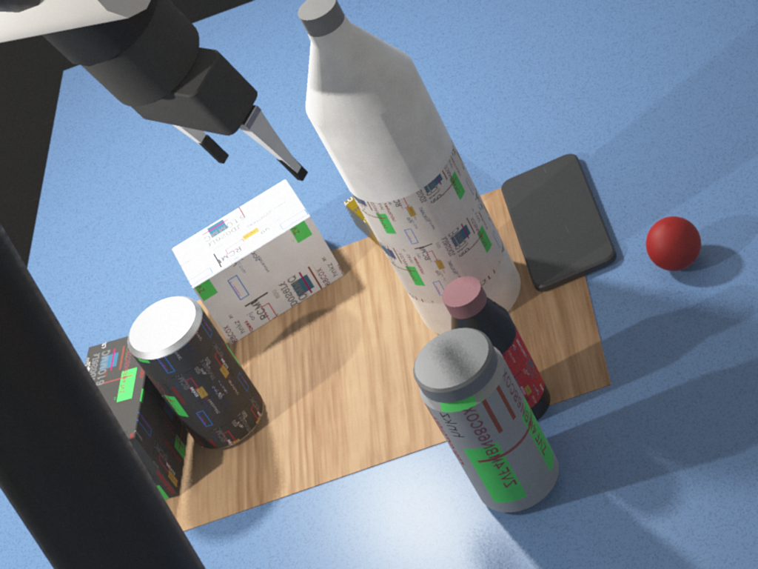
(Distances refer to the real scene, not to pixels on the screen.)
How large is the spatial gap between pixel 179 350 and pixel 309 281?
193 mm

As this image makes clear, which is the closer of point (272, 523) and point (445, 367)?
point (445, 367)

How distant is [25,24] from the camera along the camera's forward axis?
3.761 feet

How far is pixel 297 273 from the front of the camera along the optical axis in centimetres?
157.7

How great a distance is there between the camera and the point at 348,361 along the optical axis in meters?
1.518

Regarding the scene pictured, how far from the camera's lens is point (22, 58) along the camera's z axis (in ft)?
12.114

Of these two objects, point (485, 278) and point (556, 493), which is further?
point (485, 278)

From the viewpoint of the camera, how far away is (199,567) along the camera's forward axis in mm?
1145

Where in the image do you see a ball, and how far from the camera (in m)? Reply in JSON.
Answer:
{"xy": [673, 243], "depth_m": 1.410}

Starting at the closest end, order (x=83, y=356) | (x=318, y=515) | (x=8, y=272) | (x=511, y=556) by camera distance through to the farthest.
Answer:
1. (x=8, y=272)
2. (x=511, y=556)
3. (x=318, y=515)
4. (x=83, y=356)

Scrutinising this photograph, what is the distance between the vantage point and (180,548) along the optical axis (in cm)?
112.4

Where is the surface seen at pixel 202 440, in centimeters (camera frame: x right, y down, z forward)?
(-14.4, 12.7, 149.8)

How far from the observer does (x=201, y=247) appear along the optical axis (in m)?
1.579

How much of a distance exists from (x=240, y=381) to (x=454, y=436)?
0.867ft

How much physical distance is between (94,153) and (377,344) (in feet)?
1.681

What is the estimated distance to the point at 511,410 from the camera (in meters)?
1.273

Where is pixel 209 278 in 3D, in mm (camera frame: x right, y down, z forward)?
(-143, -5, 1546)

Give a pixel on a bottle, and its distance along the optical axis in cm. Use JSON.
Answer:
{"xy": [401, 164], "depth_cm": 136.4}

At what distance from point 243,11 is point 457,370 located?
827 mm
